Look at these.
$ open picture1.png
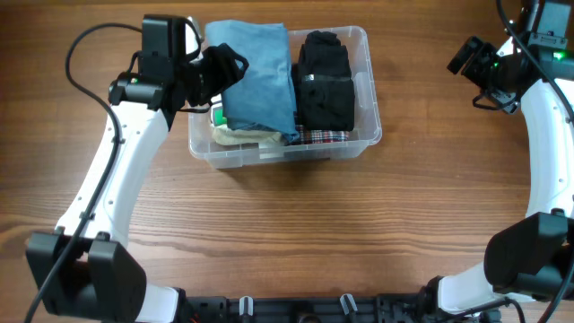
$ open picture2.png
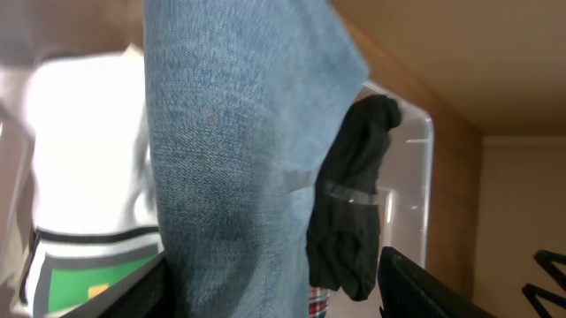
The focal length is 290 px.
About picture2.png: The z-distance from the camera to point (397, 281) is 3 inches.
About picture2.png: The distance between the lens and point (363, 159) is 10 inches.
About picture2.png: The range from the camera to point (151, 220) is 8 inches.
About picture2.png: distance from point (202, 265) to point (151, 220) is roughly 5 inches
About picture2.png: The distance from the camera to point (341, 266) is 11 inches.
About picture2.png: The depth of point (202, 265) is 3 inches.
